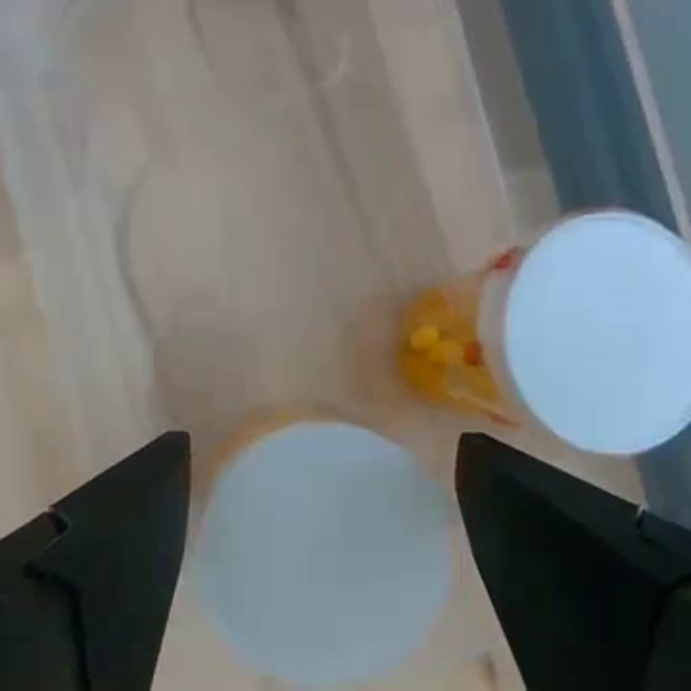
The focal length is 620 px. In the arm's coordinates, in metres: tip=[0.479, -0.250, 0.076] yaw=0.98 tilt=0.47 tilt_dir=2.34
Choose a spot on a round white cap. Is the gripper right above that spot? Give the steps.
Round white cap: at (321, 559)
Going straight down, the gripper lands at: (336, 455)
Gap right in the picture: about -0.004 m
Gap up in the picture: about -0.017 m
Picture right, in the arm's axes = (cos(yaw), sin(yaw)) = (cos(0.98), sin(0.98)) = (0.557, 0.830)
Picture up, in the arm's axes = (-sin(yaw), cos(yaw)) = (-0.830, 0.557)
Move = gap right * picture right + gap up * picture up = -0.004 * (0.557, 0.830) + (-0.017) * (-0.830, 0.557) = (0.012, -0.013) m
Goal = tip + move = (0.479, -0.250) + (0.012, -0.013) = (0.491, -0.263) m
Distance to move = sqrt(0.012^2 + (-0.013)^2) = 0.018 m
Lined up (within 0.02 m)? 0.018 < 0.02, so yes
